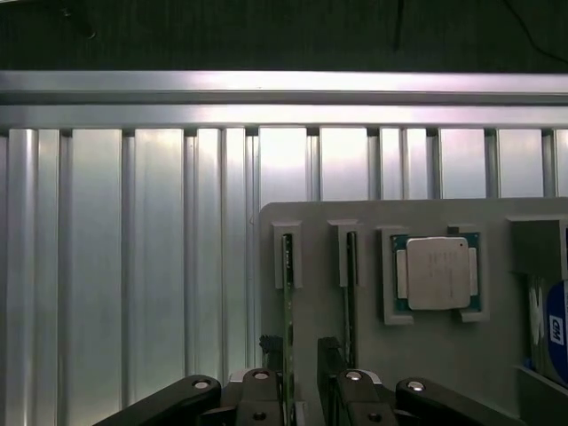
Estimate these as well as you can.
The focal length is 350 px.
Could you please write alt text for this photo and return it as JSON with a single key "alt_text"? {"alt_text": "A robot gripper reaching toward a grey holder with two thin upright boards, a computer processor and a partly visible drive, on a ribbed metal surface."}
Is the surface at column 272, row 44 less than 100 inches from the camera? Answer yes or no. yes
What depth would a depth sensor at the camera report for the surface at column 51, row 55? 40.8 inches
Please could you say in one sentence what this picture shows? It shows black gripper fingers at a grey holder of computer parts, including a processor and two thin upright boards, on a ribbed metal surface.
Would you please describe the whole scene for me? A grey fixture holding computer parts sits on a ribbed, silvery metal surface, with a dark area beyond it. The fixture holds two thin boards standing on edge, a processor with a metal lid and, at the right edge, part of a drive with a blue label. Black gripper parts reach in from the bottom of the view.
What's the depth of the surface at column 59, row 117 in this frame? 8.8 inches
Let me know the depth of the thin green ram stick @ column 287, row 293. 7.8 inches
